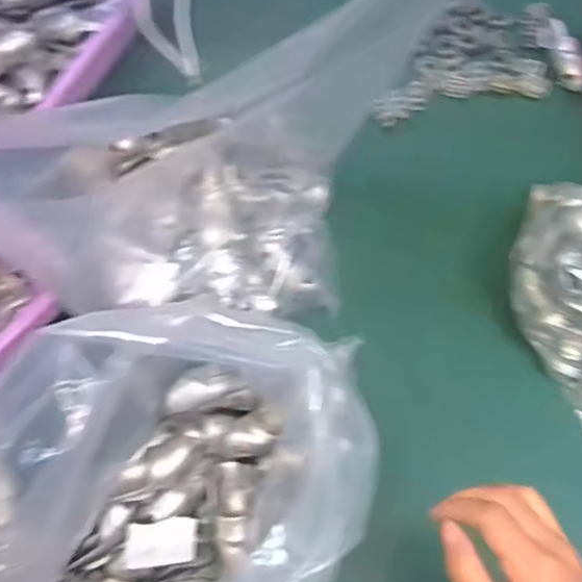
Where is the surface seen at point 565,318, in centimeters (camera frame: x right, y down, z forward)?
(24.3, 2.4, 55.4)

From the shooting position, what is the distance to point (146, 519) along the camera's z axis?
1.896 feet

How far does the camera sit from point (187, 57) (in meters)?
0.593

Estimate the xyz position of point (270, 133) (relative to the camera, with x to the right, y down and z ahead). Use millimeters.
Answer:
(-18, -169, 717)

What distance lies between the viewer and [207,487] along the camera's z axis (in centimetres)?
58.5

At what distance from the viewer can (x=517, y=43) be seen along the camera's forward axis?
0.774 m

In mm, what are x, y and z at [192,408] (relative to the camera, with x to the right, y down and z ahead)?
(-83, 103, 596)

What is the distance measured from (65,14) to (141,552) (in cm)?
61.2

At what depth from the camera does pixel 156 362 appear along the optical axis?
1.841ft

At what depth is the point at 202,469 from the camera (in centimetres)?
59.0

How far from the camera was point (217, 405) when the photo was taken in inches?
23.82

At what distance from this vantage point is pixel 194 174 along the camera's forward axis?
0.689m

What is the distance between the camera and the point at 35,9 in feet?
2.639
